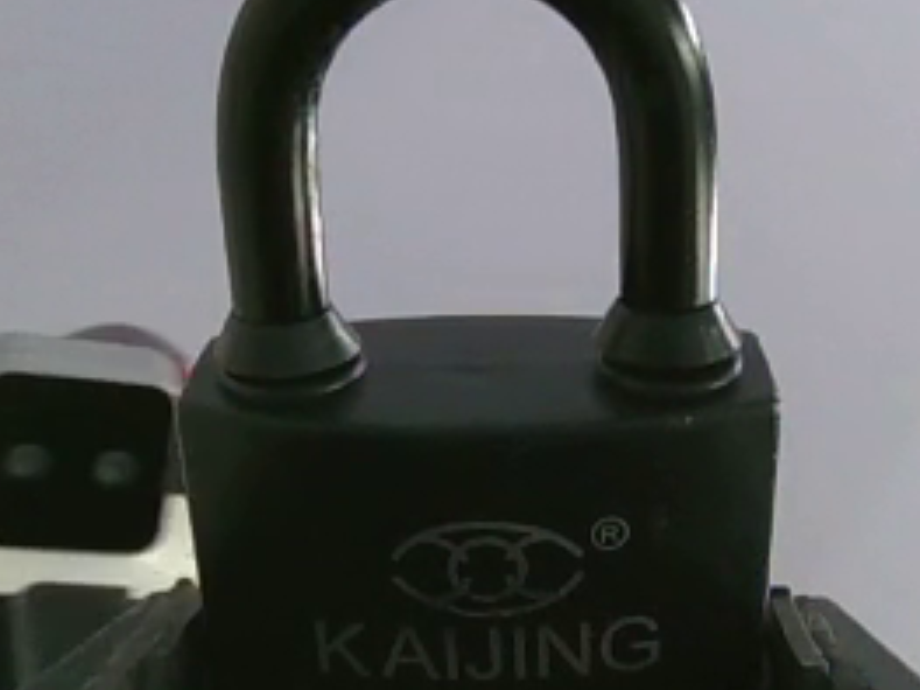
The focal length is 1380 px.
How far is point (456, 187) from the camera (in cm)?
68.9
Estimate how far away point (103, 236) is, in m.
0.657
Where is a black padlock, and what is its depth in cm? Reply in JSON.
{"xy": [487, 530], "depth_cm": 11.8}
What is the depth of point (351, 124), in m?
0.665
